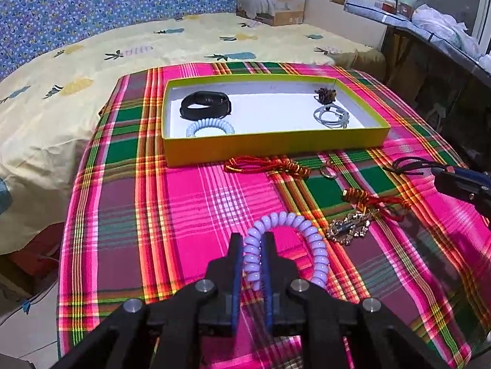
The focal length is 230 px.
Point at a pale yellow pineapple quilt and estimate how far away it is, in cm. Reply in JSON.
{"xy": [53, 118], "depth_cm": 38.4}
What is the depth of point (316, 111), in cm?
32.4
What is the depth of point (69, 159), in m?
0.370
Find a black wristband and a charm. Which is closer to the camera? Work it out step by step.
Black wristband: pixel (216, 101), depth ≈ 30.1 cm
Charm: pixel (354, 225), depth ≈ 19.5 cm
Depths: 19.5 < 30.1
Closer to the camera: charm
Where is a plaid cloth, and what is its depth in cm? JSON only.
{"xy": [146, 225], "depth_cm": 17.5}
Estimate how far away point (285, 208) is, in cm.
20.3
